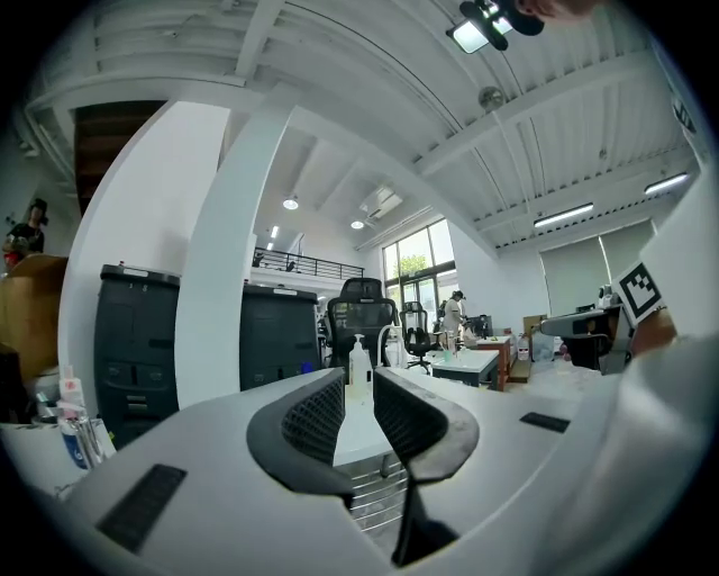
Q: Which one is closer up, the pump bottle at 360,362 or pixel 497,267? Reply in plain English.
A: Out of the pump bottle at 360,362 and pixel 497,267, closest to the camera is the pump bottle at 360,362.
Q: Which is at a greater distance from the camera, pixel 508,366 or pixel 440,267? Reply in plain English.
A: Checking pixel 508,366 against pixel 440,267, the farther from the camera turns out to be pixel 440,267.
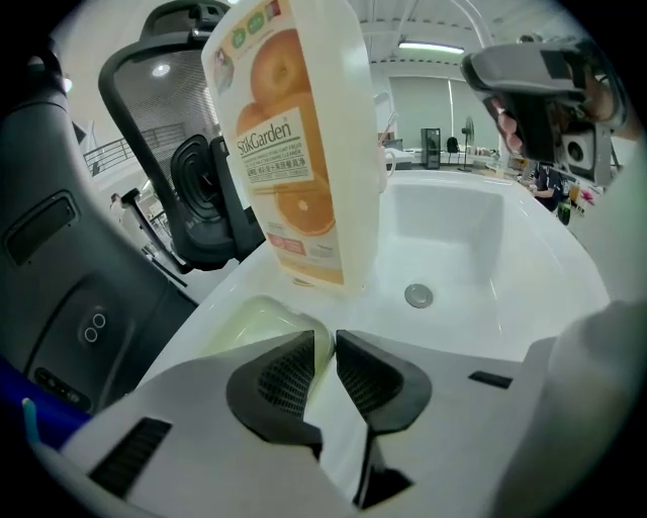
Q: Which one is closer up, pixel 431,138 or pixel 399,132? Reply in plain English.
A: Out of pixel 431,138 and pixel 399,132, closest to the camera is pixel 431,138.
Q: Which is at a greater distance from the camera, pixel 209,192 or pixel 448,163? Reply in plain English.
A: Checking pixel 209,192 against pixel 448,163, the farther from the camera turns out to be pixel 448,163.
